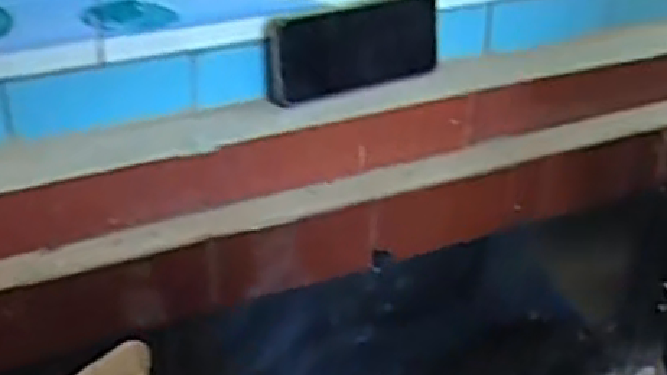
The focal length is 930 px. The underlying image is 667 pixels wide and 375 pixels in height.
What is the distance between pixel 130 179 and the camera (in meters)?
0.725

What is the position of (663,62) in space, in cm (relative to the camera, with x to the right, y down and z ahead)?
(32.9, -12.4, 93.1)

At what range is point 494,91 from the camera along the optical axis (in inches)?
33.11

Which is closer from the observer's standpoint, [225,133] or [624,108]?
[225,133]

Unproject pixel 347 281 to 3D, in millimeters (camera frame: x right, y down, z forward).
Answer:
(13, 87, 864)

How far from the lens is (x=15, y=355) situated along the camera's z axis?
2.356 ft

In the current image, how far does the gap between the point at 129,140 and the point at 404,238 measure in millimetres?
275

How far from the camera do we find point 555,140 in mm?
882

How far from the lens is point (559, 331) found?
42.52 inches

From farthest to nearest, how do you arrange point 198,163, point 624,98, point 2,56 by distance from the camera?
point 624,98 → point 198,163 → point 2,56

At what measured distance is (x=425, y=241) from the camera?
0.870 m

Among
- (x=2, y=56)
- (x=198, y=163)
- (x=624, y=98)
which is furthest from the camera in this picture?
(x=624, y=98)

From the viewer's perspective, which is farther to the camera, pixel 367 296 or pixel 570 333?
pixel 570 333

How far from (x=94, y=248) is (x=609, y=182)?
20.34 inches

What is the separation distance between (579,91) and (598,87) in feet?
0.083

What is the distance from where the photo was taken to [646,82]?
3.050 ft

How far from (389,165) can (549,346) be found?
379 mm

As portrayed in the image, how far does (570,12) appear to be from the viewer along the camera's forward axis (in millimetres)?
914

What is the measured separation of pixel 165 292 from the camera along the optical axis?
863 mm

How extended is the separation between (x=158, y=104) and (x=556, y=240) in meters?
0.601

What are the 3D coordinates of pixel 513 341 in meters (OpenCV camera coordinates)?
(0.204, 0.174, 1.058)

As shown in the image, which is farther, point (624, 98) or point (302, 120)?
point (624, 98)

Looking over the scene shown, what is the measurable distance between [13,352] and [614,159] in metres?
0.579
